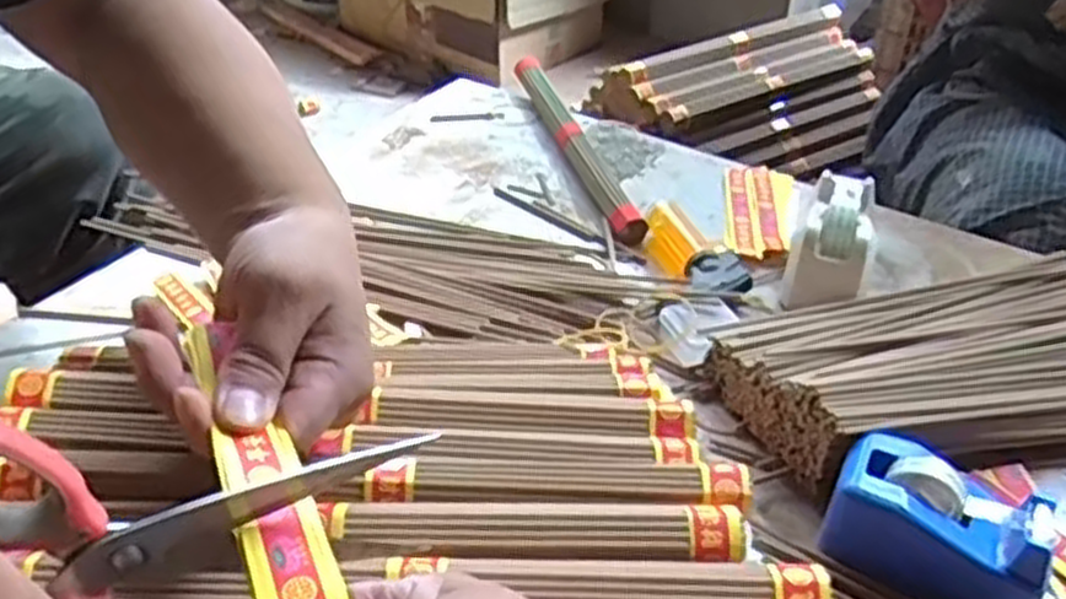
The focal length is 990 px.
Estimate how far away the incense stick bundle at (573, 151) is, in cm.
84.3
